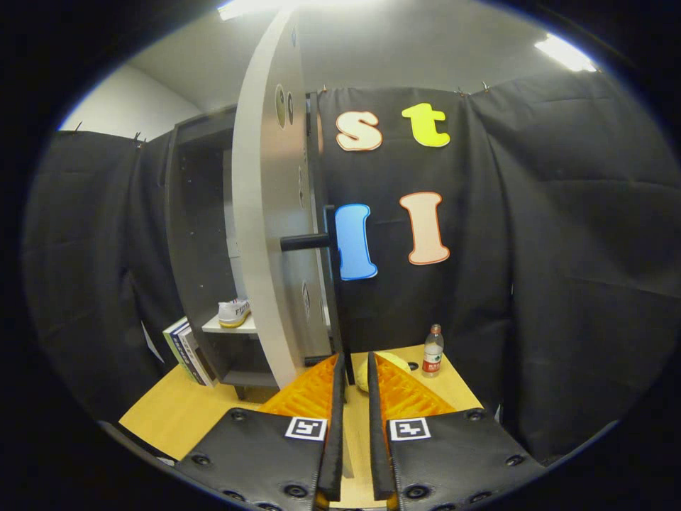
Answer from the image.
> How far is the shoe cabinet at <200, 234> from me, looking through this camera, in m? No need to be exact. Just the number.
0.57
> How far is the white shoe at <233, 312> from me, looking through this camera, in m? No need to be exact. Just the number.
0.51
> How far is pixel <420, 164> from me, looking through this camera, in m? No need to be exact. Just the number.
0.80
